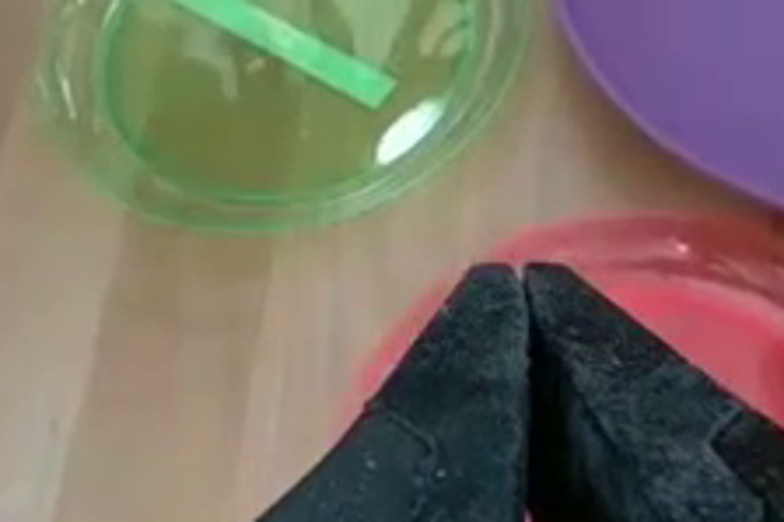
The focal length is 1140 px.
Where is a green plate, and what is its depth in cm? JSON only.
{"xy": [288, 5], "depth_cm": 37.0}
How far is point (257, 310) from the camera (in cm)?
31.3
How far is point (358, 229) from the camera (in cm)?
32.3
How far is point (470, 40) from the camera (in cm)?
35.4
